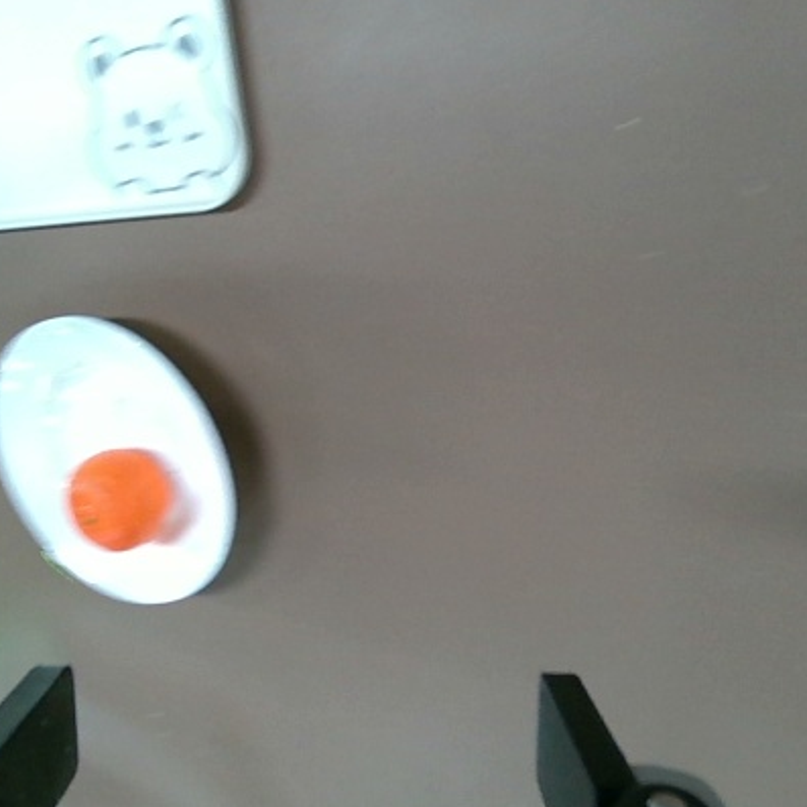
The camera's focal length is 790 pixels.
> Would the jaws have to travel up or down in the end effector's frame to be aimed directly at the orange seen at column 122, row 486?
It's down in the gripper's frame.
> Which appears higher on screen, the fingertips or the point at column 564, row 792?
In the 2D image, the fingertips appear higher than the point at column 564, row 792.
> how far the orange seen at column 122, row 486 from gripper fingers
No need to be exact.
My estimate: 0.42 m.
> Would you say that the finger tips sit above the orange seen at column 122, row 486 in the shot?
No.
